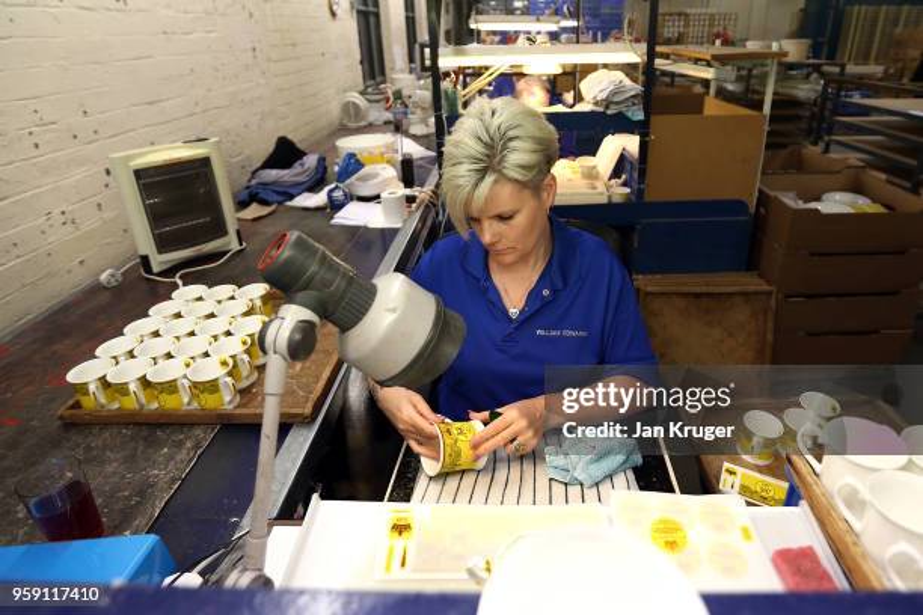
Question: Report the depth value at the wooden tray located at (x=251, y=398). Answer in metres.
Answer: 1.28m

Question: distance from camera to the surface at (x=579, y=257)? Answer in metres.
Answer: 1.38m

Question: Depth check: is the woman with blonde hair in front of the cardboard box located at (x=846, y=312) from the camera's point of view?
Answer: yes

